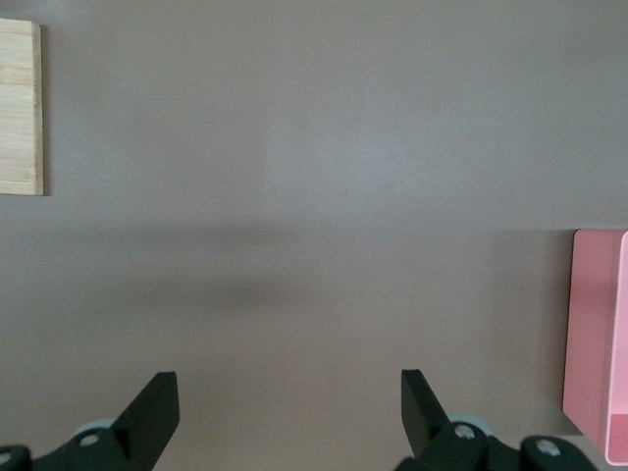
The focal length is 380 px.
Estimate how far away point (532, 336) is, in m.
0.587
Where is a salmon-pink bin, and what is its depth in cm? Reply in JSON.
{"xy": [596, 368], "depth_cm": 52.0}
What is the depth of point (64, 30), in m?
0.532
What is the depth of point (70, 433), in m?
0.597
